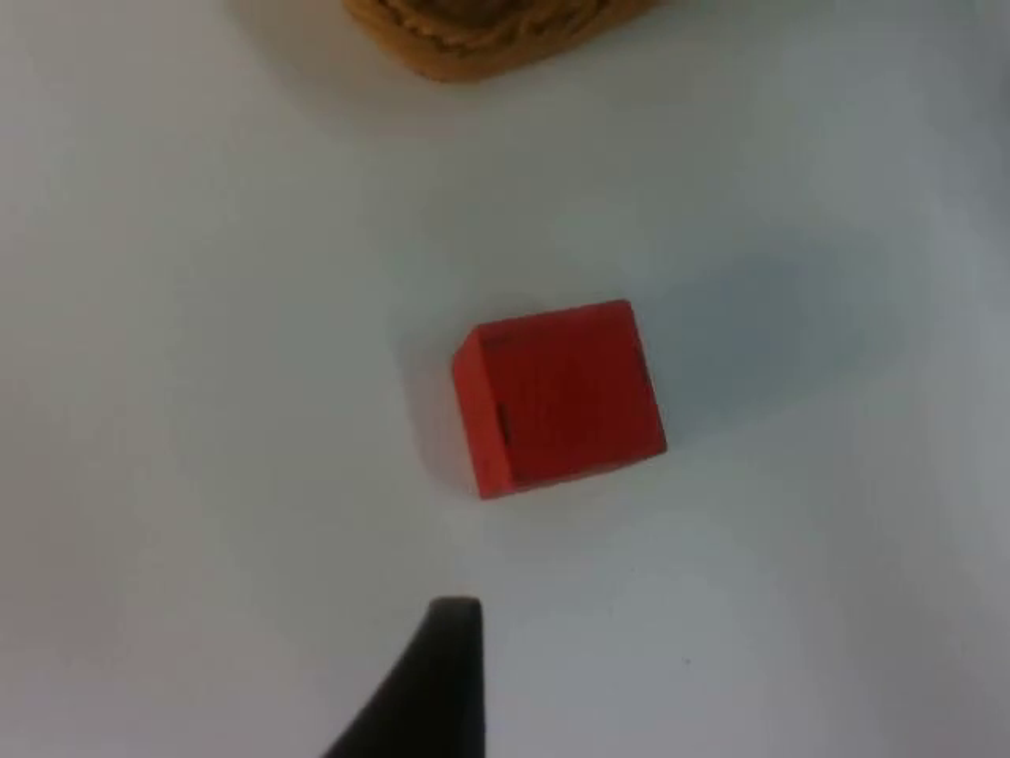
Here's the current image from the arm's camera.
How much jaw opening does the red block require?
Around 6.0 cm across.

